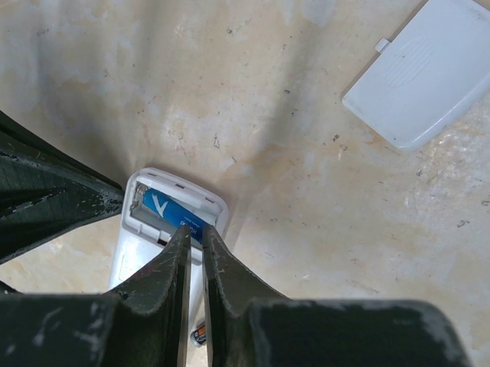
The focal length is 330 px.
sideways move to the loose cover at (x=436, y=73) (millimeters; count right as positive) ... 86
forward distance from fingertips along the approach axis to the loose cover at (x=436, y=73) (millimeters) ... 25
